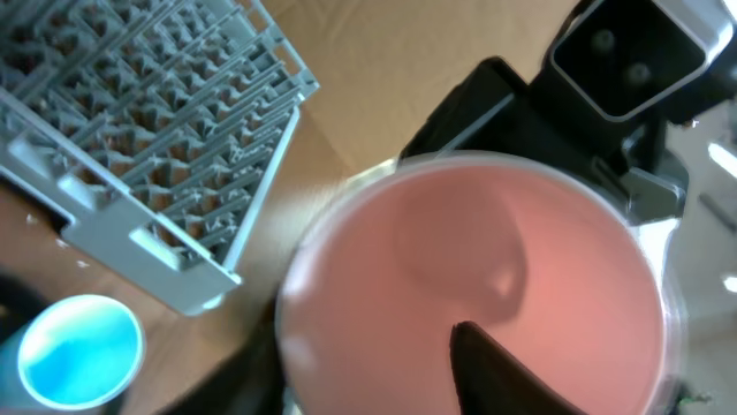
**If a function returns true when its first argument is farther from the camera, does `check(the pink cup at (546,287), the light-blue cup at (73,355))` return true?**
no

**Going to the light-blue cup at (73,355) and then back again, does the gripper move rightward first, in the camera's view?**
no

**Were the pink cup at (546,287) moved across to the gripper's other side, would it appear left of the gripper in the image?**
yes

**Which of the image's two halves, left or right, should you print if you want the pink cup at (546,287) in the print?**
right

